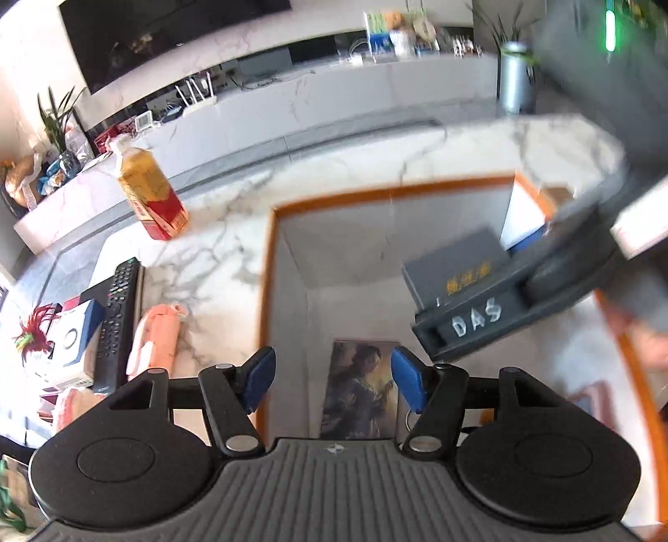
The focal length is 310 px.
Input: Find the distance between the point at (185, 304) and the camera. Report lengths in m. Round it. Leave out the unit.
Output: 0.35
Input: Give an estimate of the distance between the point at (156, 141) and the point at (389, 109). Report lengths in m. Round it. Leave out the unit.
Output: 1.30
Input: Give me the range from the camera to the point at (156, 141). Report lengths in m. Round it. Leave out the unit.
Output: 1.36
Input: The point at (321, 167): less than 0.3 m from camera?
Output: no
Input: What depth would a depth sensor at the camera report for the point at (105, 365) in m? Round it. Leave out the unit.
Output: 0.28
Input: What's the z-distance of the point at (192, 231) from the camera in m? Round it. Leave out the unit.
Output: 0.45
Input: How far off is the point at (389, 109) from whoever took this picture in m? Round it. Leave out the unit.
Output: 1.56
